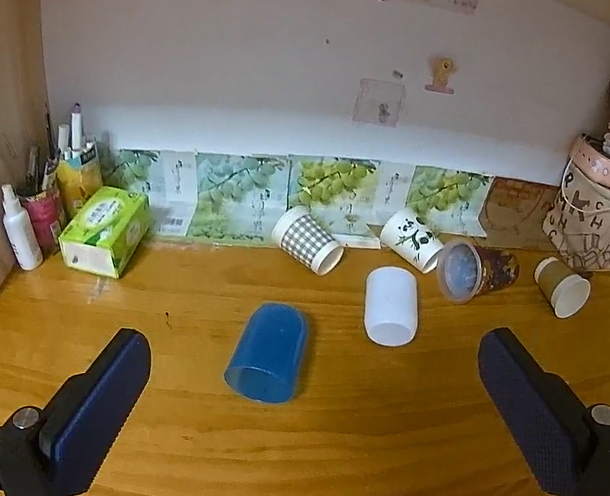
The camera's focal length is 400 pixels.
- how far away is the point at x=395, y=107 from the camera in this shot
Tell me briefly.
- Maybe 56.6 centimeters.
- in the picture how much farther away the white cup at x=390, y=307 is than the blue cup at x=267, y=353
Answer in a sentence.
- My estimate is 6.9 centimeters.
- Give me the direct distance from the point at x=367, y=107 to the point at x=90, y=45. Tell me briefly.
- Just about 44.6 centimeters.
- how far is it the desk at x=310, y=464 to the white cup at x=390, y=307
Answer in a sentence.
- I'd say 19.8 centimeters.
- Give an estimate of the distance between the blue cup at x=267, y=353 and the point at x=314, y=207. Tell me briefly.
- Approximately 35.2 centimeters.
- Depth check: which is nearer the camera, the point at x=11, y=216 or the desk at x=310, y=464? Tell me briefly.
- the desk at x=310, y=464
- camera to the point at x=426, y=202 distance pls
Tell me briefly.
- About 67.3 centimeters.
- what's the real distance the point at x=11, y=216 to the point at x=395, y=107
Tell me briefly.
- Approximately 58.7 centimeters.
